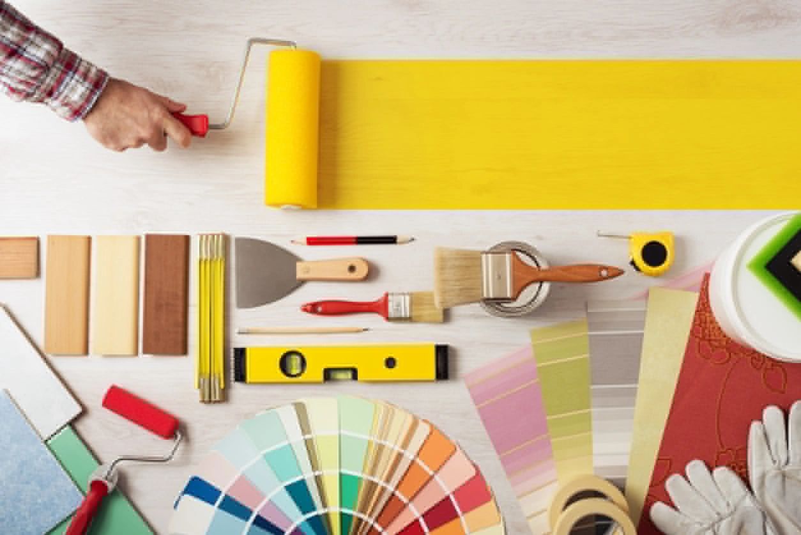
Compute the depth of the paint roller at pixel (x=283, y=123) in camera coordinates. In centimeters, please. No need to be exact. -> 165 centimeters
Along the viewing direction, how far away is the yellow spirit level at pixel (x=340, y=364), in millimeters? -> 1673 millimeters
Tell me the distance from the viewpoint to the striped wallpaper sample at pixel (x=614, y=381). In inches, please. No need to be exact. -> 66 inches
